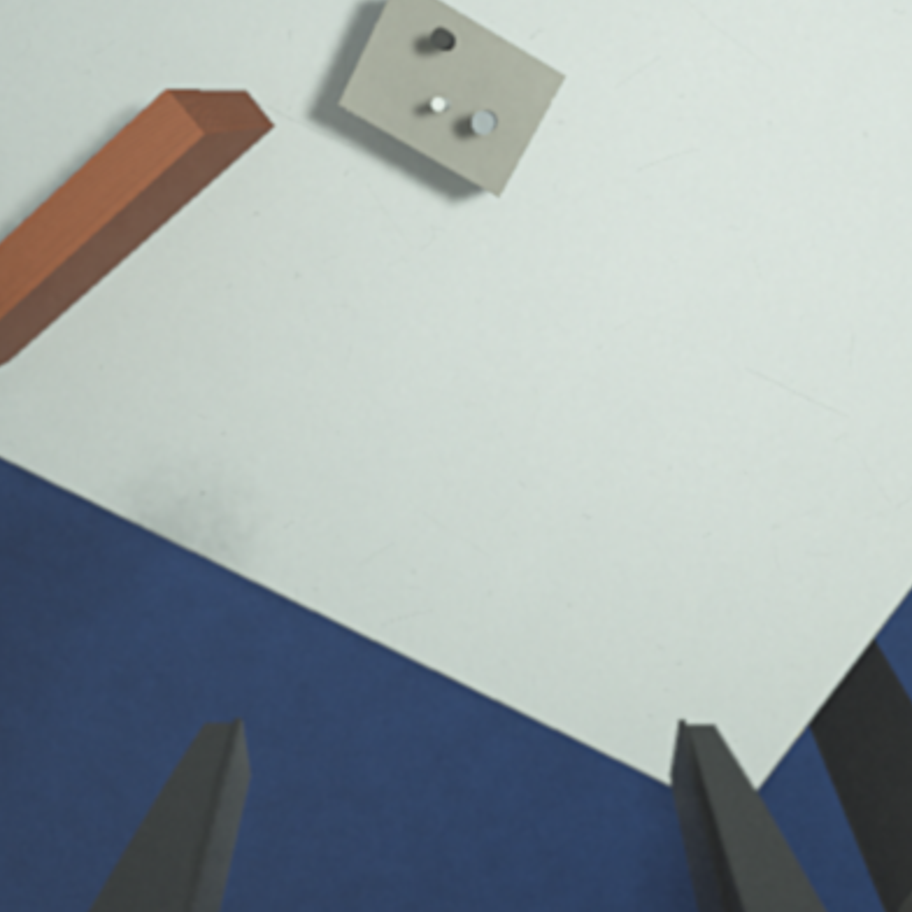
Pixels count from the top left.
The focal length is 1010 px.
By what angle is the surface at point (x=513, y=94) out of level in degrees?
0°.
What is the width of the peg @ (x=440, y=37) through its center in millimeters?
9 millimetres.
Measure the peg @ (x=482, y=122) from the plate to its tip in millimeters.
29 millimetres.
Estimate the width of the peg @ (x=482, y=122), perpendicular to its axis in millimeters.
10 millimetres.
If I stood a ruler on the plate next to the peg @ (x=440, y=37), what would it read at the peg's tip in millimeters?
27 millimetres.
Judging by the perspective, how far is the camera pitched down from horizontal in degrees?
70°.
